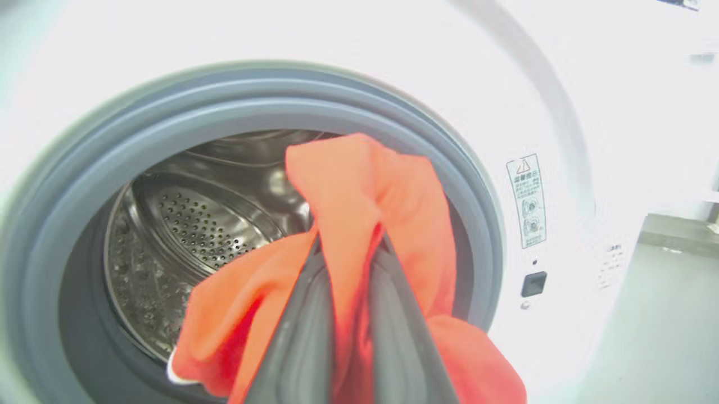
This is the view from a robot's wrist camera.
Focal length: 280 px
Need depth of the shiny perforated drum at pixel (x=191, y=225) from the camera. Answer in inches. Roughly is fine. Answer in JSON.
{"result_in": 21}
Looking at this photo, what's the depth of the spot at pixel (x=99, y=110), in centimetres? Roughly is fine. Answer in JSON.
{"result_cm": 13}
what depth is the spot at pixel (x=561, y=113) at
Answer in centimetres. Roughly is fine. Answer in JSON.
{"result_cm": 18}
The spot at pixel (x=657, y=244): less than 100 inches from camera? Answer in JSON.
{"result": true}
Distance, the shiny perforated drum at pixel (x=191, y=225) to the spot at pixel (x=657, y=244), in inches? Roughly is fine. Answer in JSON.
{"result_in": 71}
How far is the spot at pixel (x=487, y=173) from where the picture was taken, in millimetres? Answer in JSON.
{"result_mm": 197}
